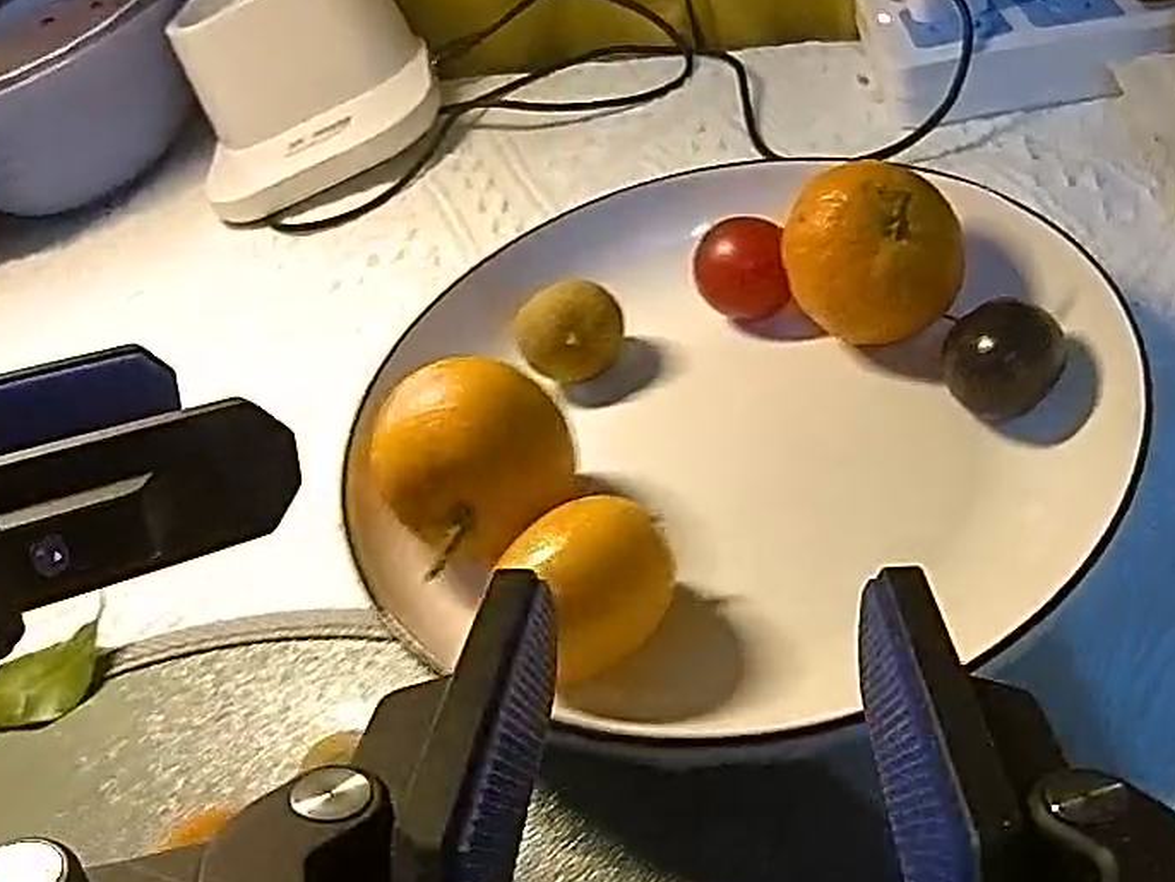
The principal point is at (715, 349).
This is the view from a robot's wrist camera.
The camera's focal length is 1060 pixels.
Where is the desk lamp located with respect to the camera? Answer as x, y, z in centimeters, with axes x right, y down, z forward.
(-16.2, -10.4, 39.8)
